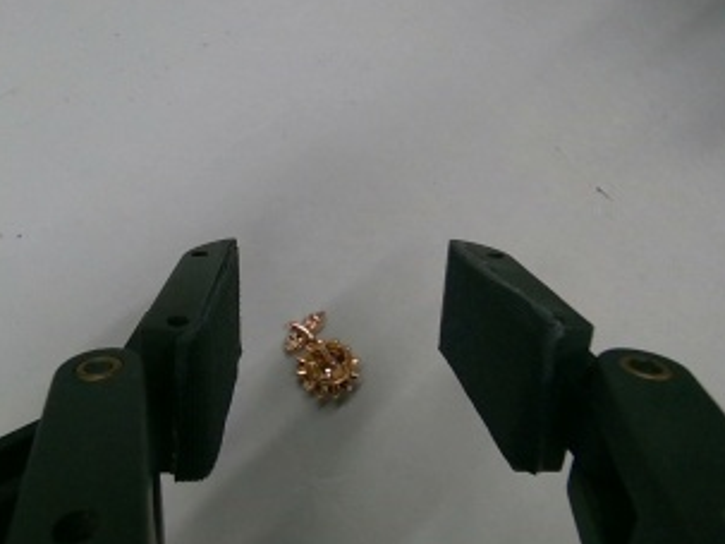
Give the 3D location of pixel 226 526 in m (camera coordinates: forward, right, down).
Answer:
(0.106, -0.029, 0.054)

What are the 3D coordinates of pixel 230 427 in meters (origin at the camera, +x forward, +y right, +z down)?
(0.114, -0.030, 0.035)

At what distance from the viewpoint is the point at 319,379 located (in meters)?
0.121

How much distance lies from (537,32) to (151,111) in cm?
13.4

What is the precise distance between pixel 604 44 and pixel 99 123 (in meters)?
0.171

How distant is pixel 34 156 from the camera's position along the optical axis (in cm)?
13.2

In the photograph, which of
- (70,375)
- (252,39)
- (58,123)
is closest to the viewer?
(70,375)

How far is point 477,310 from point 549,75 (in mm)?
120

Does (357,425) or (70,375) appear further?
(357,425)

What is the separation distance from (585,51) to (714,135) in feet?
0.164

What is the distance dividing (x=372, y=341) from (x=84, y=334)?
0.069 metres

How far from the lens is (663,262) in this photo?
0.157 m

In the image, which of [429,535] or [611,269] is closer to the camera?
[429,535]

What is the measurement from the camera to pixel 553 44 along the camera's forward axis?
188 mm

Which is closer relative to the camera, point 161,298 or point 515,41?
point 161,298

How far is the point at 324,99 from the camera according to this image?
15.9 cm

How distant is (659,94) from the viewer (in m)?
0.186

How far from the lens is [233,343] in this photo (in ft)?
0.316

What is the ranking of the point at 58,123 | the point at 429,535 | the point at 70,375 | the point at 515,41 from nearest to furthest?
the point at 70,375 → the point at 429,535 → the point at 58,123 → the point at 515,41

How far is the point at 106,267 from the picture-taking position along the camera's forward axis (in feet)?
0.405

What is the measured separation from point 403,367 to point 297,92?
8.9 cm

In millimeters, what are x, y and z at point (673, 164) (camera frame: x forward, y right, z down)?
(174, 97, -34)

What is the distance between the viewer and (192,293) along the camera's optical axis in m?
0.080
